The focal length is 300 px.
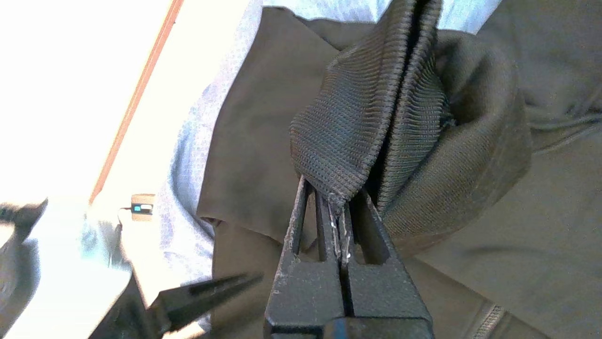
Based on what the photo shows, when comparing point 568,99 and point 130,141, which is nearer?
point 568,99

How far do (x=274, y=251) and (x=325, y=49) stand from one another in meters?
0.20

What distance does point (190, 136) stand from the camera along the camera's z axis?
34.1cm

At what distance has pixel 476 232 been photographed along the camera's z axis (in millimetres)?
236

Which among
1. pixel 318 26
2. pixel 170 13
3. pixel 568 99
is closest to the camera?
pixel 568 99

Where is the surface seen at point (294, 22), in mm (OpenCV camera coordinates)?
(-8, -141, 284)

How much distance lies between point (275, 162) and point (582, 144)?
0.24 metres

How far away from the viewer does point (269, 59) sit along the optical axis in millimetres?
301

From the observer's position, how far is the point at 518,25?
8.42 inches

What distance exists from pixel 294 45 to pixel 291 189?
137mm

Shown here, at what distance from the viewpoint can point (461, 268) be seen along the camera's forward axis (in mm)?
240

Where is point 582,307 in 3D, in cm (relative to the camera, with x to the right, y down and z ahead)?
(20.2, 9.9, 21.5)

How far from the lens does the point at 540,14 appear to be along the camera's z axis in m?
0.21

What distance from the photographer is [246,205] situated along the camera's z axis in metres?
0.31

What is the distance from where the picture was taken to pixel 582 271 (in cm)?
21.4

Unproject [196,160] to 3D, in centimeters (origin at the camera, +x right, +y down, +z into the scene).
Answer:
(-12.0, -1.1, 33.7)

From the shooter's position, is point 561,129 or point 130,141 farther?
point 130,141

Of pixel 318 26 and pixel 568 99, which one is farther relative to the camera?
pixel 318 26

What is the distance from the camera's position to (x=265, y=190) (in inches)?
12.08

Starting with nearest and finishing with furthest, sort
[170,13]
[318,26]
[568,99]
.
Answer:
[568,99] < [318,26] < [170,13]

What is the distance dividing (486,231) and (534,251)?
0.114 feet

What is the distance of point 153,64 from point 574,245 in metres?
0.80

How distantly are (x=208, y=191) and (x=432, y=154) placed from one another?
264mm
